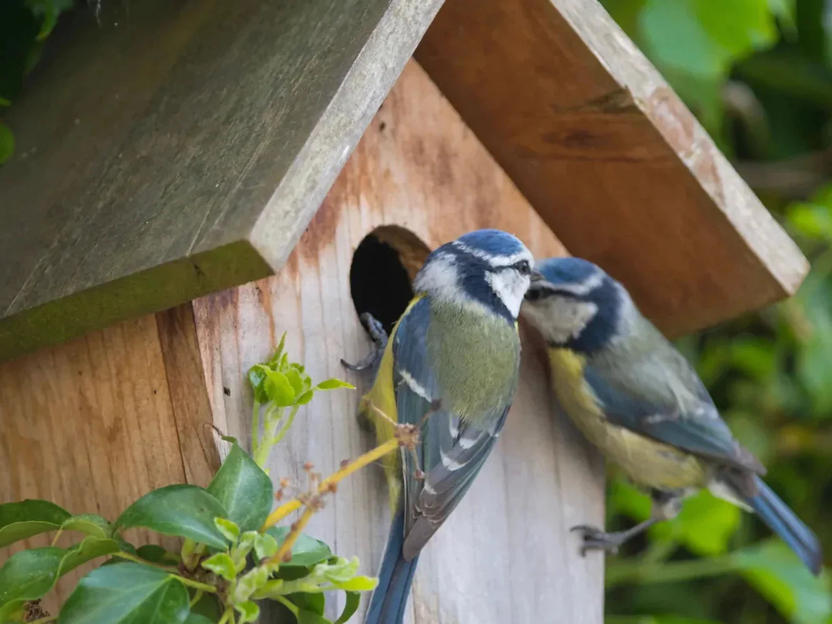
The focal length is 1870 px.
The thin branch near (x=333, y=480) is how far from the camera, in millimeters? Estimated at 403 millimeters.
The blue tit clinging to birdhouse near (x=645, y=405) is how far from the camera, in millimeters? Estimated at 569 millimeters.
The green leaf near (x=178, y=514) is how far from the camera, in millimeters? Estimated at 402 millimeters.
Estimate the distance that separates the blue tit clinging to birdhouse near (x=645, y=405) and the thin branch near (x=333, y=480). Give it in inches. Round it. Just about 7 inches.
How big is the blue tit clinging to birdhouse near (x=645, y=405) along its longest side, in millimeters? Roughly 127 millimeters.
